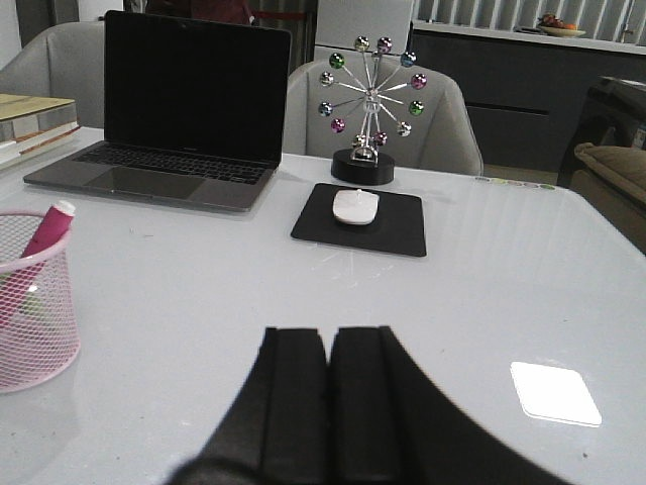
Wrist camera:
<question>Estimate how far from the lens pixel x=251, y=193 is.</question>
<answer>68.8 cm</answer>
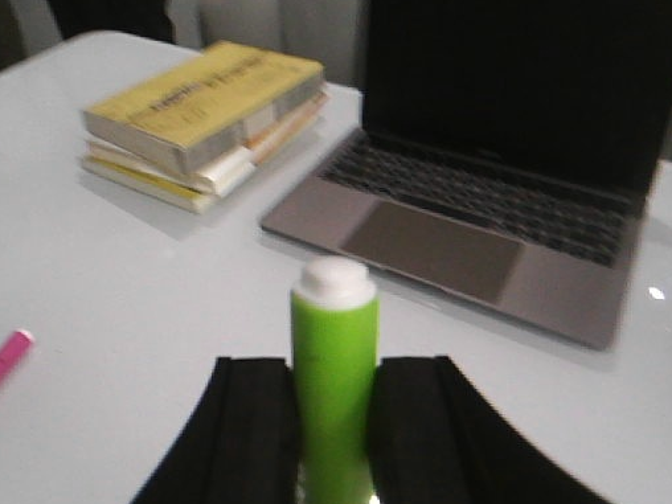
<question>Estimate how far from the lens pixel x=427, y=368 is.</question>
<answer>11.2 cm</answer>
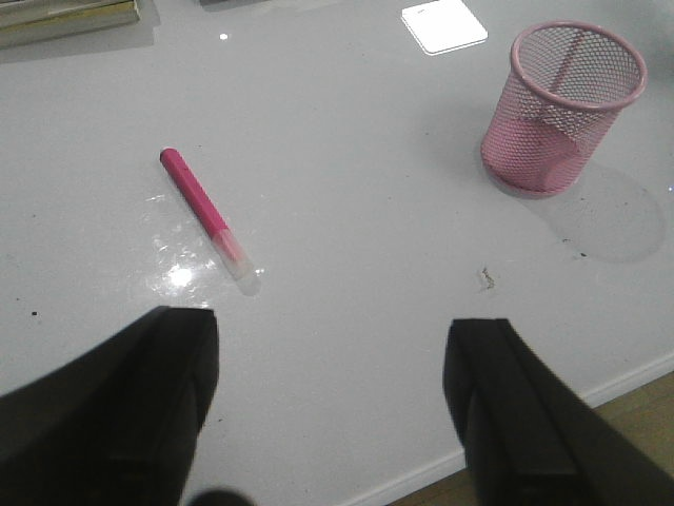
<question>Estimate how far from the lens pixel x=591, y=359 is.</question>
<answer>34.1 cm</answer>
